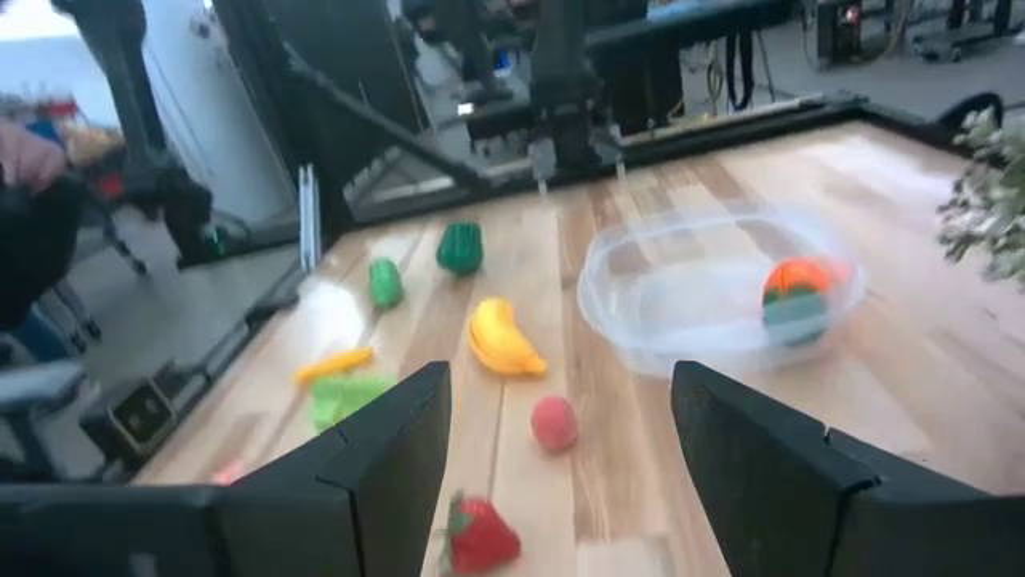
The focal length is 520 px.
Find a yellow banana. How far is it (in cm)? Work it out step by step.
Position in the image: (503, 350)
Opposite edges: (478, 357), (521, 332)
Apparent span = sqrt((521 - 478)^2 + (357 - 332)^2) = 50 px
Real span: about 3.6 cm
Depth = focal length * real span / apparent span = 520 * 3.6 / 50 = 37.4 cm
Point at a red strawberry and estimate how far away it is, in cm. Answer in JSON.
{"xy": [482, 547], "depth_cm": 23.8}
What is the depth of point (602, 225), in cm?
57.1
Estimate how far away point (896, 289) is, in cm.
35.4
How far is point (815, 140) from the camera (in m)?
0.638
